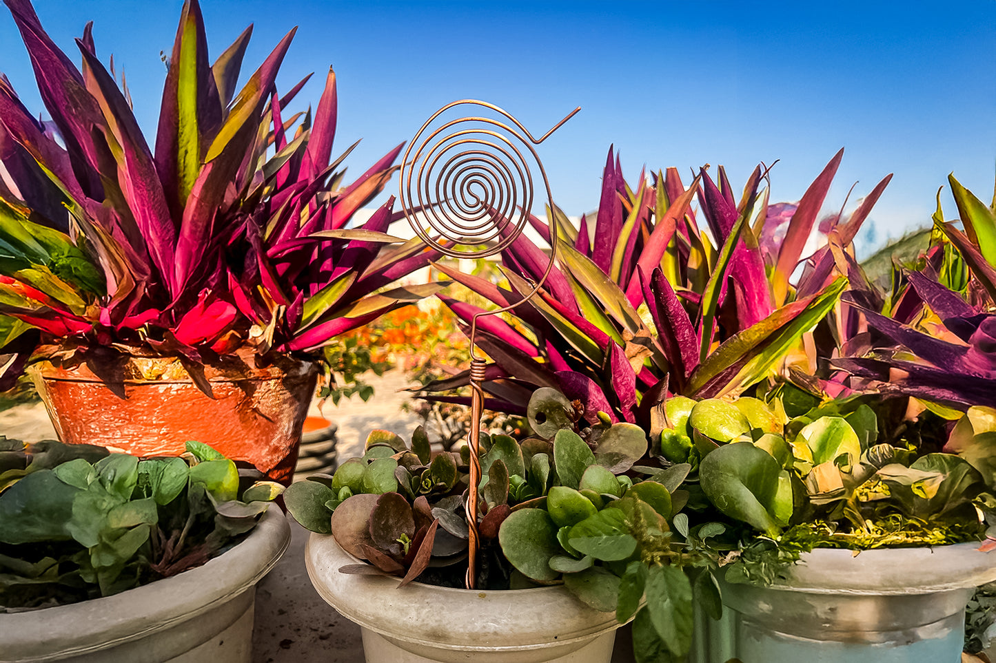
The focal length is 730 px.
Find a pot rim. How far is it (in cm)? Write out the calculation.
Location: (439, 598)
Edge pixels: (308, 575), (615, 628)
Span in pixels = √((615 − 308)² + (628 − 575)²) = 312 px
Physical span ≈ 19.9 cm
Depth = focal length × physical span / span in pixels = 730 × 19.9 / 312 = 46.6 cm
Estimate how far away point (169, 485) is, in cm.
52.7
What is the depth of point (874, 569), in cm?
47.1
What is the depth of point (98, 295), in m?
0.690
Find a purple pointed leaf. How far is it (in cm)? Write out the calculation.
Location: (136, 172)
Edge pixels: (85, 49), (177, 292)
Span in pixels = √((177 − 85)² + (292 − 49)²) = 260 px
Physical span ≈ 23.5 cm
Depth = focal length × physical span / span in pixels = 730 × 23.5 / 260 = 66.0 cm
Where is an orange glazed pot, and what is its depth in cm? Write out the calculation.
Location: (183, 406)
Edge pixels: (39, 392), (304, 416)
Span in pixels = √((304 − 39)² + (416 − 392)²) = 266 px
Physical span ≈ 25.1 cm
Depth = focal length × physical span / span in pixels = 730 × 25.1 / 266 = 68.9 cm
